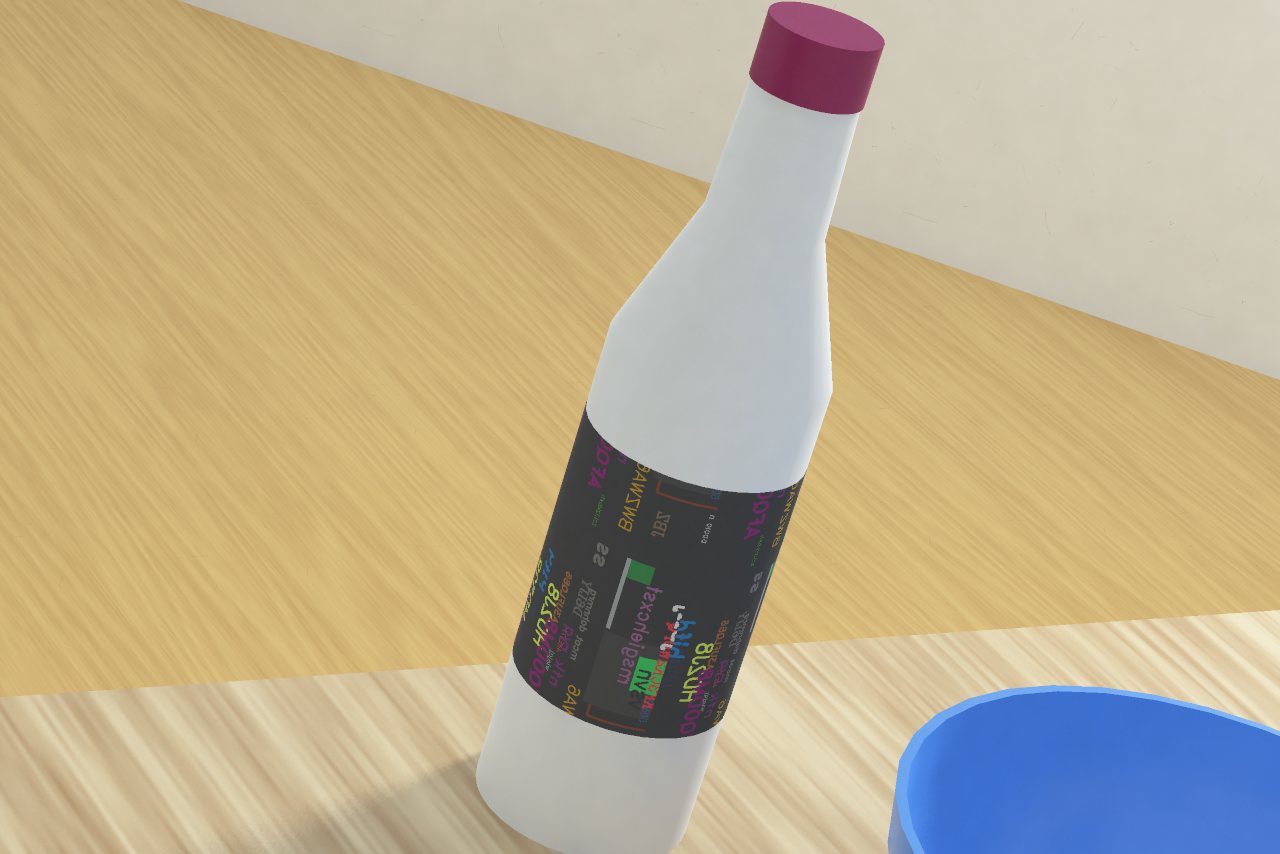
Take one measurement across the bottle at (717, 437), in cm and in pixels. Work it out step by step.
True size ≈ 5.9 cm
Edge pixels: (589, 395), (806, 466)
Size in pixels = sqrt((806 - 589)^2 + (466 - 395)^2) = 228 px
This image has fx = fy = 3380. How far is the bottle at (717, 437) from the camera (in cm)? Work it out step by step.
Distance = focal length * true size / size in pixels = 3380 * 5.9 / 228 = 87.5 cm
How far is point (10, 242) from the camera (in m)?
3.358
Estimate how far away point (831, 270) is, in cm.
390.4
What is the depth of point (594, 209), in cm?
387.0
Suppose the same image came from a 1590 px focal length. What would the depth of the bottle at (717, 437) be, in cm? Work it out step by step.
Distance = focal length * true size / size in pixels = 1590 * 5.9 / 228 = 41.1 cm
